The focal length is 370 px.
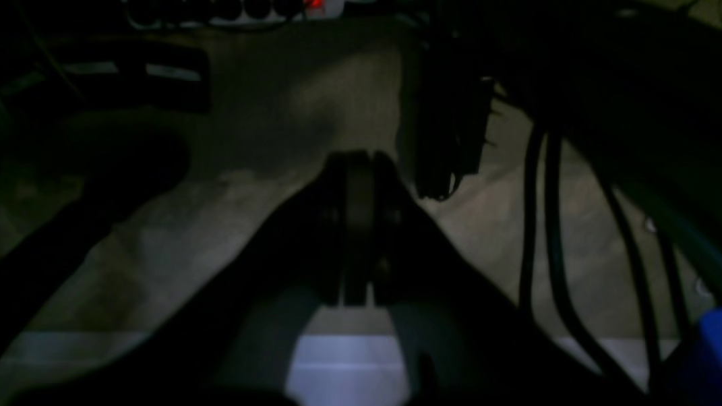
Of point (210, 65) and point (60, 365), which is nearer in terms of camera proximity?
point (210, 65)

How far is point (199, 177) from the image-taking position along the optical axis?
82.8 cm

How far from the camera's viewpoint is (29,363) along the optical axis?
1.101 metres

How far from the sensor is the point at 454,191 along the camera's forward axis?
0.794 metres

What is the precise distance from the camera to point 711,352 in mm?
119

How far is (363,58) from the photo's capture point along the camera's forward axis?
667 mm

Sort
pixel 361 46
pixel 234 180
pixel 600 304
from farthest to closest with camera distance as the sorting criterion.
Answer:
pixel 600 304, pixel 234 180, pixel 361 46

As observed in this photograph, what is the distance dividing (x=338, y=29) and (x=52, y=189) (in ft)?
2.571

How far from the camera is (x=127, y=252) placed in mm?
973

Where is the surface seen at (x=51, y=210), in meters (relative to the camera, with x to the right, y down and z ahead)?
(-0.779, 0.019, 0.891)

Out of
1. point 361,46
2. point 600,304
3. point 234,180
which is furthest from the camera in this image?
point 600,304

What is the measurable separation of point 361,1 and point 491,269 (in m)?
0.752

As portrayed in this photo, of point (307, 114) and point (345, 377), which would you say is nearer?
point (307, 114)

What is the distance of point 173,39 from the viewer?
2.070ft

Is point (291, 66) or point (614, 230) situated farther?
point (614, 230)

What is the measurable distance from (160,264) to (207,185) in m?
0.324

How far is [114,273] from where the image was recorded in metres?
1.019

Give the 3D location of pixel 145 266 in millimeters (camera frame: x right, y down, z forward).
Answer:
(-600, 177, 1001)

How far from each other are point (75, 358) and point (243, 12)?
1217 millimetres

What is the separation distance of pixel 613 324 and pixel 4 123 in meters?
1.648

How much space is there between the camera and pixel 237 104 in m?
0.723

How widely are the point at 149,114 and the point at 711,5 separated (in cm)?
109.5

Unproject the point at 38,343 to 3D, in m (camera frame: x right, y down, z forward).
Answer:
(-1.038, 0.452, 1.138)
